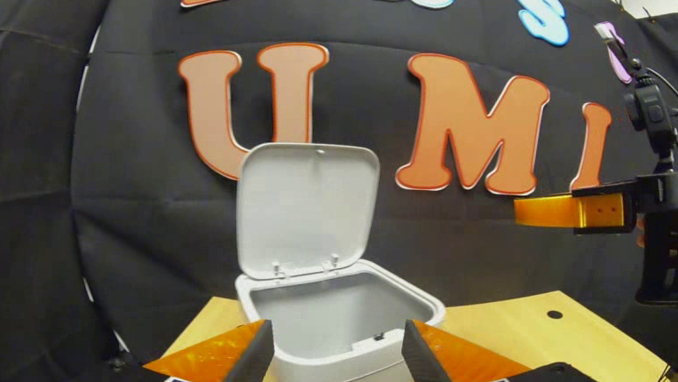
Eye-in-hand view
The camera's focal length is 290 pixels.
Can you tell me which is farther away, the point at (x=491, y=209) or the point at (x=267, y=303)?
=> the point at (x=491, y=209)
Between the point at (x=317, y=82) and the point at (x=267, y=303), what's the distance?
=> 456mm
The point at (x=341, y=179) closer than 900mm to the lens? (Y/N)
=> Y
